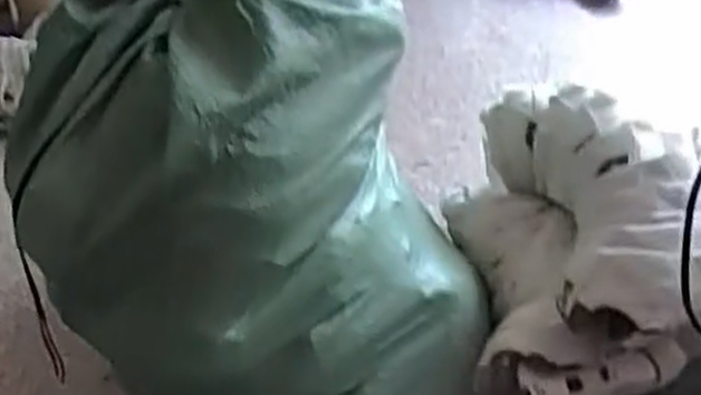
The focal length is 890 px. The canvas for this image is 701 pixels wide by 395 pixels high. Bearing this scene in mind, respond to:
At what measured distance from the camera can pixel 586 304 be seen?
3.213 feet

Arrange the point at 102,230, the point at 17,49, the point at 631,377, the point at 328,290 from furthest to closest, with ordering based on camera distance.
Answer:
1. the point at 17,49
2. the point at 631,377
3. the point at 328,290
4. the point at 102,230

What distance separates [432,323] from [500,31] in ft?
4.718

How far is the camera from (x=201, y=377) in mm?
942

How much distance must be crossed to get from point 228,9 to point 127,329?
340 mm

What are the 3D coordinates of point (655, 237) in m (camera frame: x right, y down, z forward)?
(0.315, 0.041, 0.944)

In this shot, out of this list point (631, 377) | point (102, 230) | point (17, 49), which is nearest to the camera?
point (102, 230)

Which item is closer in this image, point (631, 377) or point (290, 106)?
point (290, 106)

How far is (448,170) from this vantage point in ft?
5.497

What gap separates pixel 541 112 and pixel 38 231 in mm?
598

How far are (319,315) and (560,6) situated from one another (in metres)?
1.502

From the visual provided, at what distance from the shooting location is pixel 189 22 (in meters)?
0.899

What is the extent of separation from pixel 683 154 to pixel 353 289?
393mm

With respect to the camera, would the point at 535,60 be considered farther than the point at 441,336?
Yes

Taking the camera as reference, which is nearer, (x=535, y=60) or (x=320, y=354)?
(x=320, y=354)

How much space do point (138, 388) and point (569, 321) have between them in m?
0.493

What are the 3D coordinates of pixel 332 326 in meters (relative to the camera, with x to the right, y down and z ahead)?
(-0.020, 0.138, 0.959)

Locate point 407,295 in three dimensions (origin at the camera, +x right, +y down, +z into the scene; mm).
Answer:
(63, 108, 997)

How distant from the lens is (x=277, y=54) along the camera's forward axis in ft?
2.836

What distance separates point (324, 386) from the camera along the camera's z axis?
0.972m

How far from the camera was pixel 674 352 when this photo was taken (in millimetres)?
1005

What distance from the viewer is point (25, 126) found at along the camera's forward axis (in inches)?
36.58

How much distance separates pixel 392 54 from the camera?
963 mm
